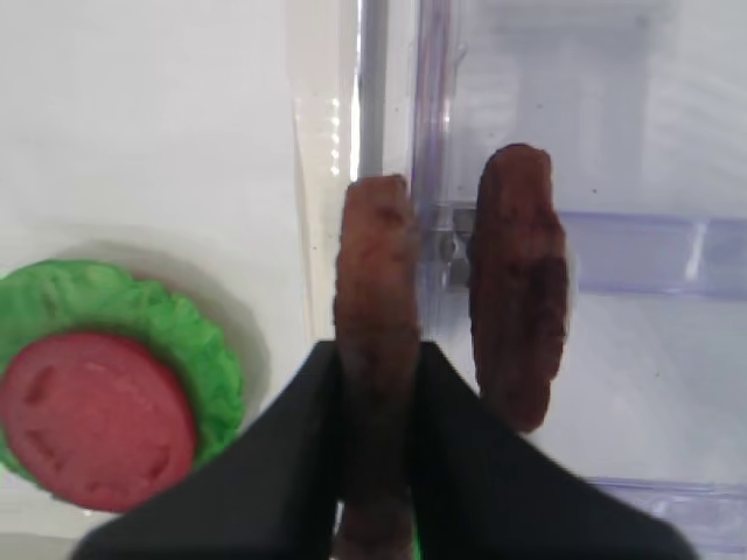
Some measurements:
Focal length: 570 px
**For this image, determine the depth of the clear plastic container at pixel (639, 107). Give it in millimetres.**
Around 220 millimetres.

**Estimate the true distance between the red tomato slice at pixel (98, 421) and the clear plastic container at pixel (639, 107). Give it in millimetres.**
Around 246 millimetres.

